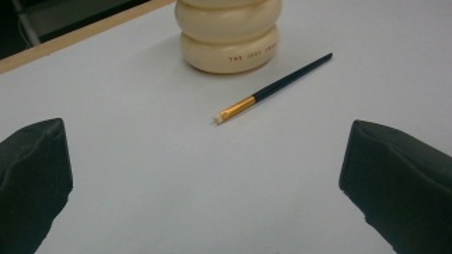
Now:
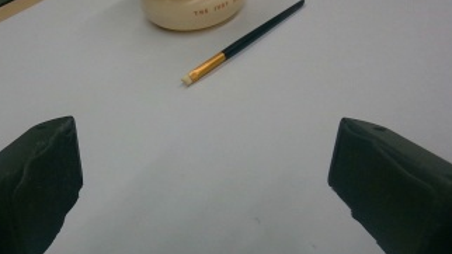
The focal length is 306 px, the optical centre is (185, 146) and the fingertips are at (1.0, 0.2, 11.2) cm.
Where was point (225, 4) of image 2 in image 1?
[258, 53]
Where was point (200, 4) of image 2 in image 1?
[234, 52]
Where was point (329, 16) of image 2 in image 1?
[355, 69]
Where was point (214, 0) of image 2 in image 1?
[247, 49]
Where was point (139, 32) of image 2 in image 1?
[176, 73]
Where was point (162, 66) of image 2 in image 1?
[195, 104]
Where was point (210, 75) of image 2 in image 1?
[240, 116]
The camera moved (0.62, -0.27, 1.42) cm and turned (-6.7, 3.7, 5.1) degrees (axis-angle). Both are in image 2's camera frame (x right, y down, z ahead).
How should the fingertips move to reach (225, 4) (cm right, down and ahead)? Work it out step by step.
In image 1: (258, 53)
Lens distortion: small
With the camera's turn undone = (258, 53) rotated by (6.7, -3.7, -5.1) degrees = (230, 8)
Parallax in x = 230 - 225 = 5 px, too small to triangulate
Depth by eye ≈ 26.4 cm
Right of the camera = (x - centre x) × depth / focal length = (225 - 185) × 26.4 / 306 = 3.5 cm
Down from the camera = (y - centre y) × depth / focal length = (4 - 146) × 26.4 / 306 = -12.3 cm
From the fingertips = (right, down, depth) - fingertips = (3.5, -12.3, 26.4) - (1.0, 0.2, 11.2) = (2.5, -12.5, 15.2) cm
Between the fingers? no
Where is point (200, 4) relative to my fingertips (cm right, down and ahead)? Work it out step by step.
In image 1: (234, 52)
Lens distortion: small
With the camera's turn undone = (234, 52) rotated by (6.7, -3.7, -5.1) degrees = (205, 9)
Parallax in x = 205 - 200 = 5 px, too small to triangulate
Depth by eye ≈ 25.7 cm
Right of the camera = (x - centre x) × depth / focal length = (200 - 185) × 25.7 / 306 = 1.3 cm
Down from the camera = (y - centre y) × depth / focal length = (4 - 146) × 25.7 / 306 = -11.9 cm
From the fingertips = (right, down, depth) - fingertips = (1.3, -11.9, 25.7) - (1.0, 0.2, 11.2) = (0.3, -12.1, 14.5) cm
Between the fingers? no
